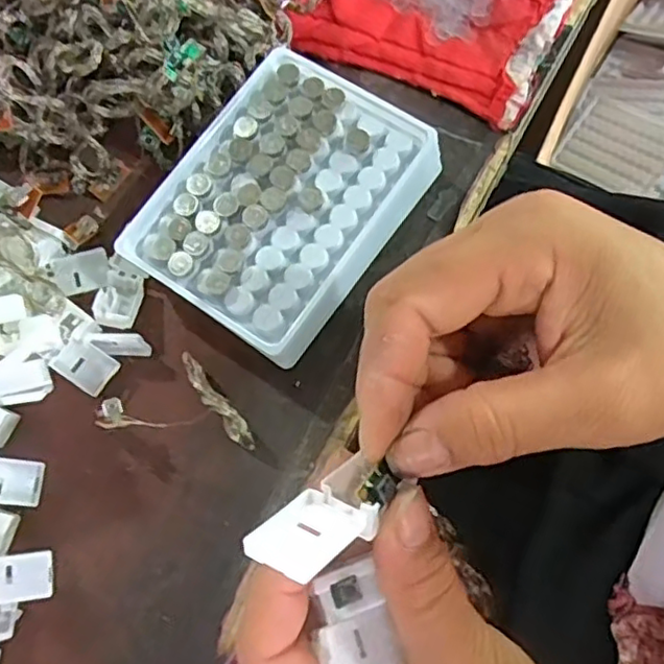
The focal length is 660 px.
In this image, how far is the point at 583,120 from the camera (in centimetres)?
78.7

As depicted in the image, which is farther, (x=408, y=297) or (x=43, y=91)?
(x=43, y=91)

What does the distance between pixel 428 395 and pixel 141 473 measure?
0.536 ft

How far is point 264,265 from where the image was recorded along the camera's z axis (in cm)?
29.6

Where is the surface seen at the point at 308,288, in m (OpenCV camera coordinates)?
(-0.010, -0.019, 0.294)

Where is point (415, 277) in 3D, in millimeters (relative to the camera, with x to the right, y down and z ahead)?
(22, -15, 177)

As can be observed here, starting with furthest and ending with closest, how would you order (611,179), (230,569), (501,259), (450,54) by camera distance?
(611,179) > (450,54) > (230,569) > (501,259)

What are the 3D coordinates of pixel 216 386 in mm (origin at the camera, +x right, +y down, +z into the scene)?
(-55, 26, 315)

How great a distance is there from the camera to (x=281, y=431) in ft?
1.00

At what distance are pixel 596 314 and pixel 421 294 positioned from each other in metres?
0.05

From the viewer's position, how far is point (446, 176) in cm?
33.6

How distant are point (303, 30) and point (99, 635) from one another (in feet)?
1.04

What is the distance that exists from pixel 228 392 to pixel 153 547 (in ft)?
0.25

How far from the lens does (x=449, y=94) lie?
347 millimetres

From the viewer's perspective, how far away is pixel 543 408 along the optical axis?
0.17 meters

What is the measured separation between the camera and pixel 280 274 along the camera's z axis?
29.8 cm

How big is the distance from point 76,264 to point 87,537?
0.434ft

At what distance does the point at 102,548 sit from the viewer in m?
0.30

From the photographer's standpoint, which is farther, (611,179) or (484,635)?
(611,179)

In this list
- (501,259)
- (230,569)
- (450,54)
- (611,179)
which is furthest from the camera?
(611,179)

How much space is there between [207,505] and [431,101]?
0.769 feet

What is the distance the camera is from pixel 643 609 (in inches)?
13.10
